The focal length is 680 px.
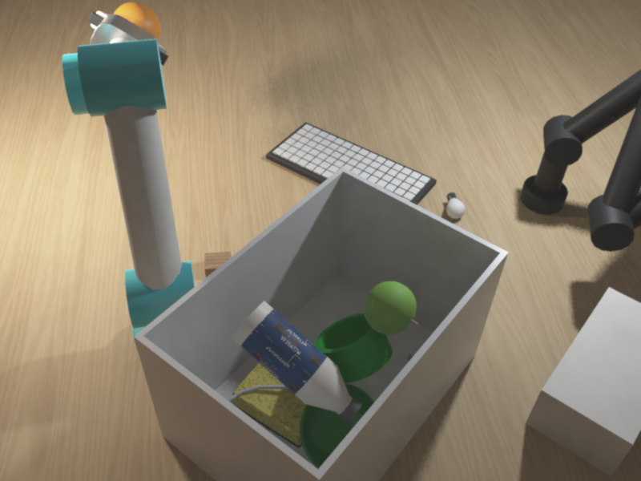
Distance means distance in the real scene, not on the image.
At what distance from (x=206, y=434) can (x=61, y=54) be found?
1.12 meters

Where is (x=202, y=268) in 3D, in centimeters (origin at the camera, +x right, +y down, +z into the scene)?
(-19.3, 4.5, 111.3)

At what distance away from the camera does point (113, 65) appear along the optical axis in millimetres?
761

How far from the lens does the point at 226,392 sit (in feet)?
3.11

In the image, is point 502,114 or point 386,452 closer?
point 386,452

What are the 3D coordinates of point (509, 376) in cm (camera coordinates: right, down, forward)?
(27.2, 19.6, 98.1)

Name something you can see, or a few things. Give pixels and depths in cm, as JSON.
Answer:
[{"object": "bulb", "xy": [454, 206], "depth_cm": 118.7}, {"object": "bottle", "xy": [295, 361], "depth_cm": 80.8}, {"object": "box", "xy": [597, 386], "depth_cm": 87.5}, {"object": "keyboard", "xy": [335, 151], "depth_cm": 130.7}]

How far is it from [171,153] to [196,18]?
0.54 m

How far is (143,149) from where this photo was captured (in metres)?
0.81

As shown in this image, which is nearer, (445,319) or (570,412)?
(445,319)

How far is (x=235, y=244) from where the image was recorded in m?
1.15

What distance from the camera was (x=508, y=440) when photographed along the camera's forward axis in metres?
0.91

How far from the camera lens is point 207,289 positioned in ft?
2.66

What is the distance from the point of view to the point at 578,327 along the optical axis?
104.6cm

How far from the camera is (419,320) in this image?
103.4cm

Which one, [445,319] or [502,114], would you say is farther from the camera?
[502,114]

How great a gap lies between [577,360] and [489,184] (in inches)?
18.03

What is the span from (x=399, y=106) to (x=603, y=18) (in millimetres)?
691
